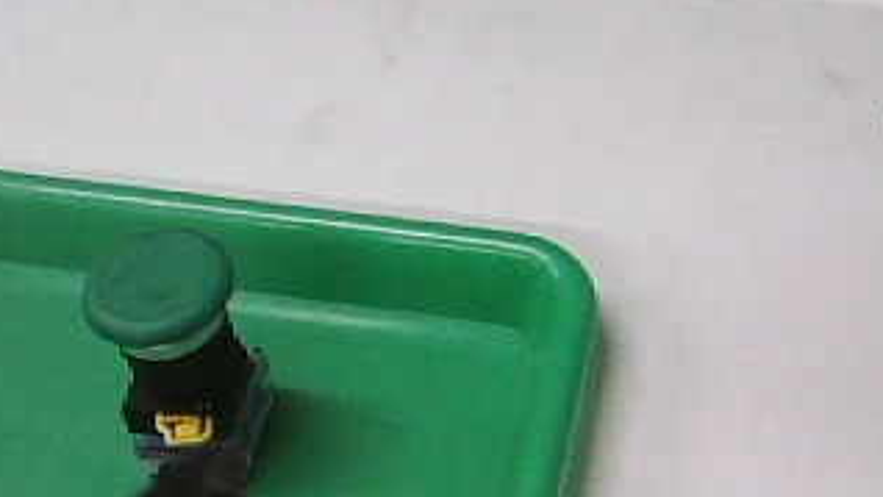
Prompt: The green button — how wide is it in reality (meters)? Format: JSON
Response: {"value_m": 0.037}

